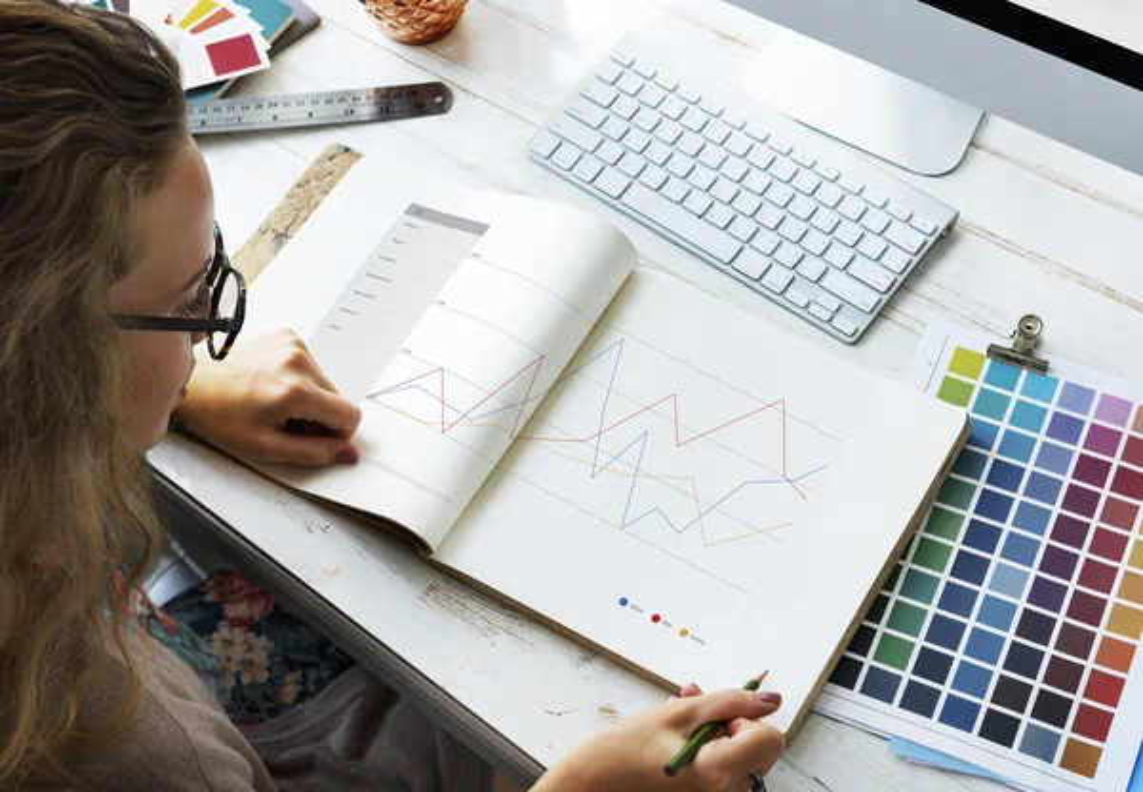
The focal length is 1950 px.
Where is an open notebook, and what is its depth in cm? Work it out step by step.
Location: (604, 431)
Opposite edges: (279, 259), (879, 579)
Size in pixels = √((879 - 279)² + (579 - 259)²) = 680 px
True size ≈ 42.6 cm
Depth = focal length · true size / size in pixels = 1950 · 42.6 / 680 = 122.2 cm
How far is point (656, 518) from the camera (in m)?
1.188
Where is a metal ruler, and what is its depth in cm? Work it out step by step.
Location: (320, 109)
Opposite edges: (189, 118), (450, 98)
Size in pixels = √((450 - 189)² + (118 - 98)²) = 262 px
True size ≈ 19.1 cm
Depth = focal length · true size / size in pixels = 1950 · 19.1 / 262 = 142.2 cm
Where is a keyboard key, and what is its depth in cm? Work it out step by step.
Location: (681, 223)
Opposite edges: (627, 191), (736, 254)
Size in pixels = √((736 - 627)² + (254 - 191)²) = 126 px
True size ≈ 8.5 cm
Depth = focal length · true size / size in pixels = 1950 · 8.5 / 126 = 131.5 cm
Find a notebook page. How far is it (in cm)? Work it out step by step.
Location: (435, 330)
Opposite edges: (343, 505), (503, 197)
Size in pixels = √((503 - 343)² + (505 - 197)²) = 347 px
True size ≈ 22.6 cm
Depth = focal length · true size / size in pixels = 1950 · 22.6 / 347 = 127.0 cm
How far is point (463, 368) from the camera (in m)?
1.235
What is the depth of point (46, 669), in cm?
109.2
